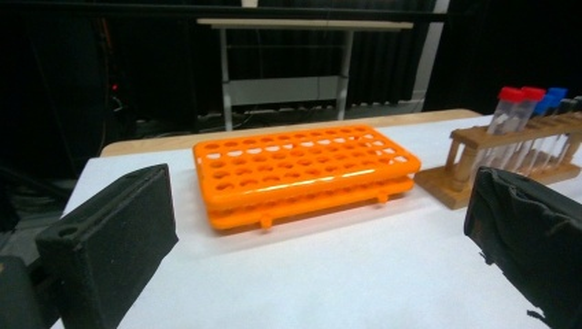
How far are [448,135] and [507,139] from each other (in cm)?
23.5

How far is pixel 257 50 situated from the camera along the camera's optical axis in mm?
1982

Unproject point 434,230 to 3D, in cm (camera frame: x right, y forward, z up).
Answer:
(15.0, 31.0, -6.9)

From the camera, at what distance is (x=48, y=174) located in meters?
1.24

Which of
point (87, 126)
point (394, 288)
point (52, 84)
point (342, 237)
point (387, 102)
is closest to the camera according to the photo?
point (394, 288)

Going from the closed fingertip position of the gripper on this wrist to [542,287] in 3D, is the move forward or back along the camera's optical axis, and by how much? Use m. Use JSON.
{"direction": "back", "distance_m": 0.047}

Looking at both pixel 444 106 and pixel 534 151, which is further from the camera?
pixel 444 106

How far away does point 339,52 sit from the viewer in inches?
86.78

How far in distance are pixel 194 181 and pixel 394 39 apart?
2.45 meters

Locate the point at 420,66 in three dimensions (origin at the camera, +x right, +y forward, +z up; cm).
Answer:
(116.0, 265.7, 88.5)

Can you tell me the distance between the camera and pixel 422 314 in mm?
225

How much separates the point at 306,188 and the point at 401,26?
4.653ft

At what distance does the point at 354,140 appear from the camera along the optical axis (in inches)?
15.16

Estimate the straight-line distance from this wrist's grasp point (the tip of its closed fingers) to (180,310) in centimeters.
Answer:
17.3

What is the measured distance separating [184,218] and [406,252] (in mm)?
225

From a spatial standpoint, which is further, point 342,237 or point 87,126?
point 87,126

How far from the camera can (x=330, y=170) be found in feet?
1.07

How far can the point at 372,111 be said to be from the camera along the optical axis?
8.244 ft

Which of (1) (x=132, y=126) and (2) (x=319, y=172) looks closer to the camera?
(2) (x=319, y=172)

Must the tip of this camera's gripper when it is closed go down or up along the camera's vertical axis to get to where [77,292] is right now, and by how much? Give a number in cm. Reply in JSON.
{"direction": "down", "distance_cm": 1.8}

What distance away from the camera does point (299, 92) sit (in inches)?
75.30

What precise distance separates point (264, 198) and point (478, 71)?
142.0cm

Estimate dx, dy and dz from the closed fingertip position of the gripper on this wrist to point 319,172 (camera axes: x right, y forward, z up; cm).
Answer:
(2.0, 20.1, 0.0)

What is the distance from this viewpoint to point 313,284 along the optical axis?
0.808ft

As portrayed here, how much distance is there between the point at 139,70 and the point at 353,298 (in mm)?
1954

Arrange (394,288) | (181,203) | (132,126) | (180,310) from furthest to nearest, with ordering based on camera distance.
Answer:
(132,126), (181,203), (394,288), (180,310)

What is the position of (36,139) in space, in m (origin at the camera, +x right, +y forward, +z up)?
(-1.011, 1.173, 0.104)
